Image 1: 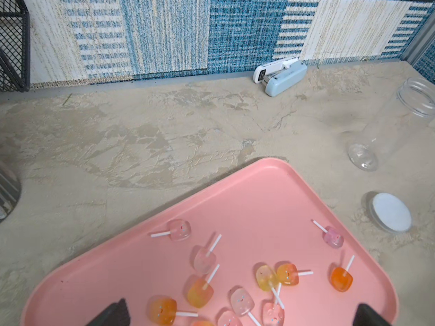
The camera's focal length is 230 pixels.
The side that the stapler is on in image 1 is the right.
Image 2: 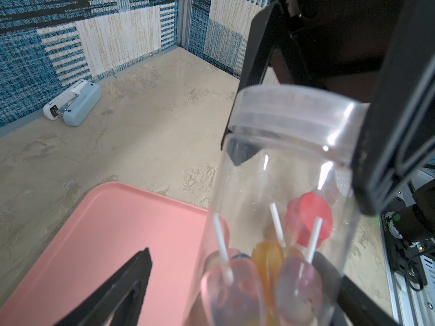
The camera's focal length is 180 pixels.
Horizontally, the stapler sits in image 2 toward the left.
